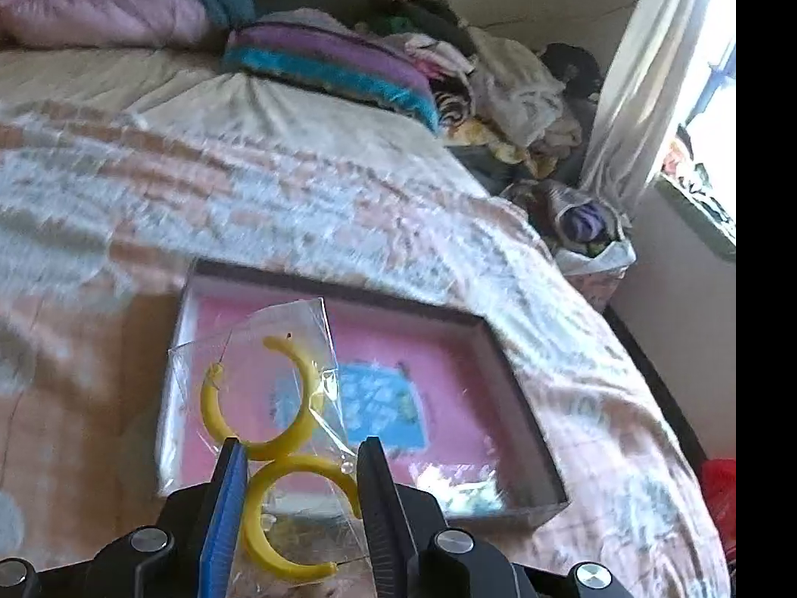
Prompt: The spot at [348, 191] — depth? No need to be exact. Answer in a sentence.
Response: The spot at [348, 191] is at a depth of 689 mm.

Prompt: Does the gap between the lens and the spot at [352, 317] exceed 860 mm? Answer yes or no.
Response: No

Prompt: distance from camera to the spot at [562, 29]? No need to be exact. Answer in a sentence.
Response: The distance from the camera to the spot at [562, 29] is 1942 mm.

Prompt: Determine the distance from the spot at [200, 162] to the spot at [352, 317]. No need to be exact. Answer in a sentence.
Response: Between the spot at [200, 162] and the spot at [352, 317], the distance is 315 mm.

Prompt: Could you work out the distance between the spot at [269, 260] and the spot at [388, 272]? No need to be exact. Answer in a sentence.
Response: In the real scene, the spot at [269, 260] and the spot at [388, 272] are separated by 145 mm, point to point.

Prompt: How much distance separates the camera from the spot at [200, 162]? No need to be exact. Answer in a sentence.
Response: The distance between the lens and the spot at [200, 162] is 574 mm.

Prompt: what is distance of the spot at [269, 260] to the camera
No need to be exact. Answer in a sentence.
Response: The spot at [269, 260] is at a depth of 473 mm.

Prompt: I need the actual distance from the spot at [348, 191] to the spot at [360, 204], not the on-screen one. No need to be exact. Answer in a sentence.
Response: As the crow flies, the spot at [348, 191] to the spot at [360, 204] is 35 mm.

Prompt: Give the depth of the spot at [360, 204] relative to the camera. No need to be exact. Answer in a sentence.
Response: The z-distance from the camera to the spot at [360, 204] is 670 mm.

